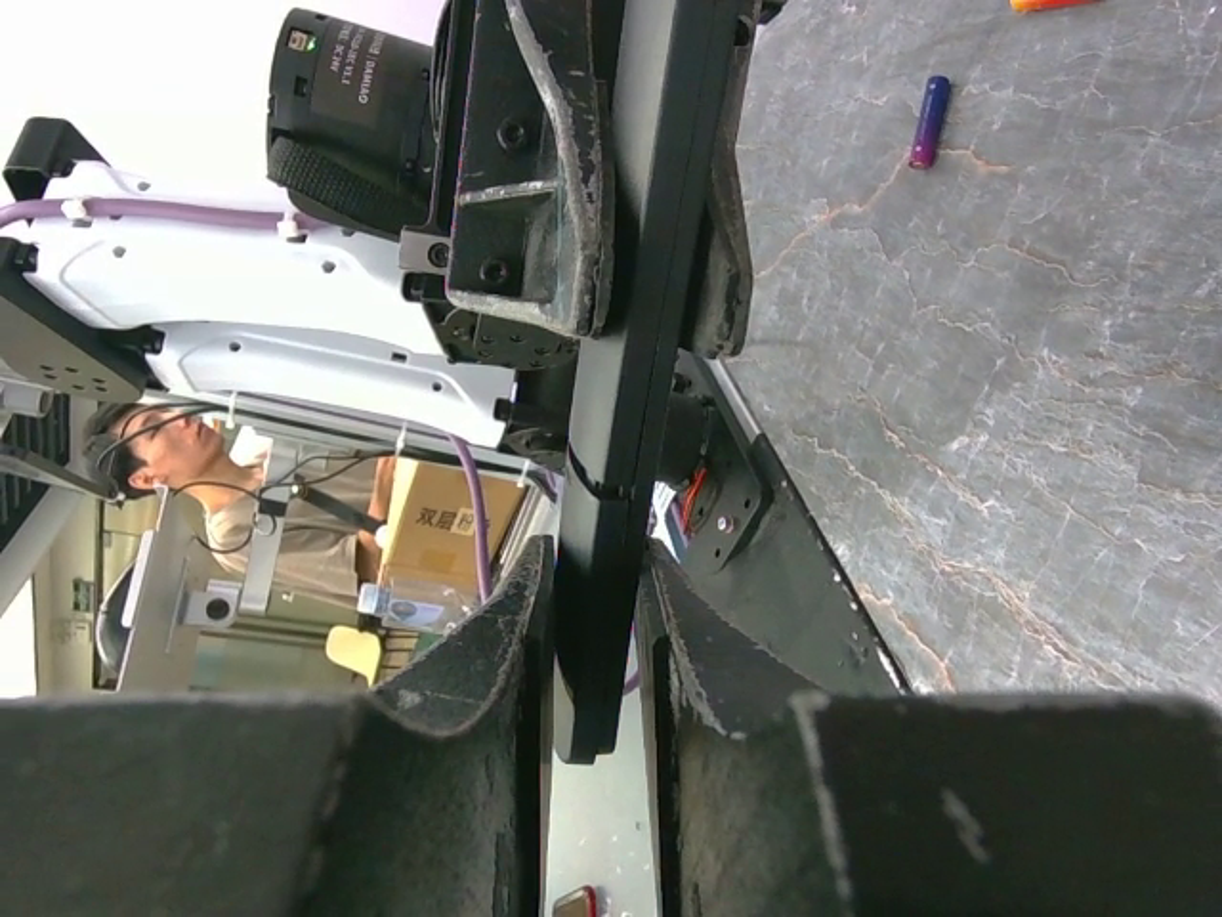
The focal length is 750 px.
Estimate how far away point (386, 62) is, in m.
0.229
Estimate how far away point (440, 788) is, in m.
0.047
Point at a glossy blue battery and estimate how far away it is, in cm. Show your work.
Pixel: (936, 104)
Opposite edges: (920, 169), (941, 78)
Size in the image = √((941 - 920)² + (169 - 78)²) = 93 px
True size ≈ 4.4 cm
Distance = focal length · true size / size in the image = 750 · 4.4 / 93 = 35.5 cm
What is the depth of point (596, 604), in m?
0.124
